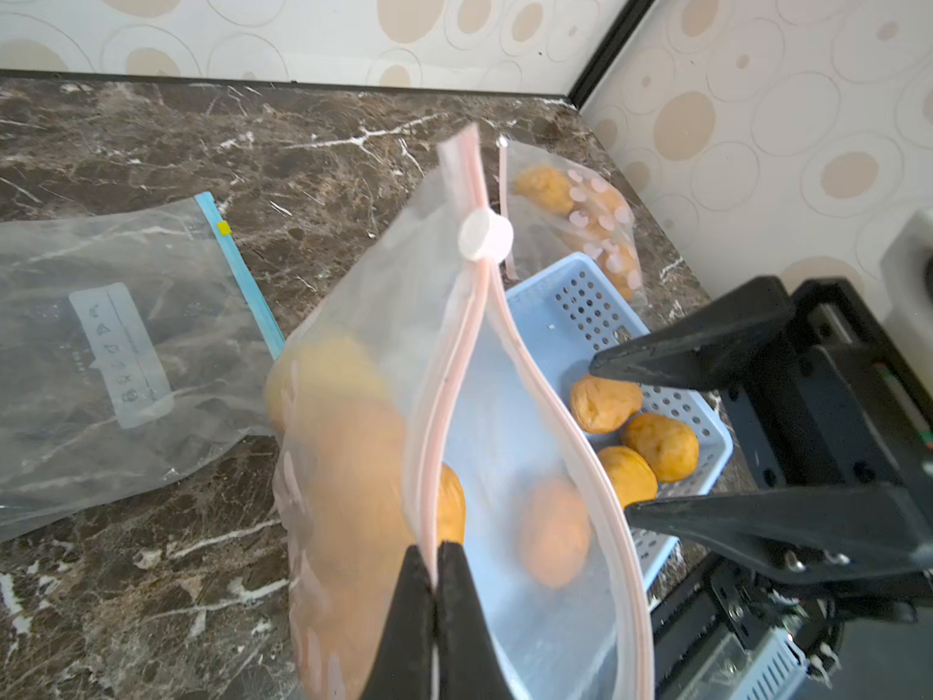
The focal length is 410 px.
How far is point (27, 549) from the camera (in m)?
0.27
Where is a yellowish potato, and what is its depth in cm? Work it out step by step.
Pixel: (662, 438)
Opposite edges: (646, 461), (685, 424)
Apparent span = √((685 − 646)² + (461 − 424)²) = 54 px
Real span ≈ 5.2 cm
Distance = focal length × real span ÷ apparent span = 410 × 5.2 ÷ 54 = 39.5 cm
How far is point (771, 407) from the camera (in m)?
0.19
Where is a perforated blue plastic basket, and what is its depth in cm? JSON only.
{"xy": [569, 309], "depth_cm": 51.4}
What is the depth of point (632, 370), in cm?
19.9
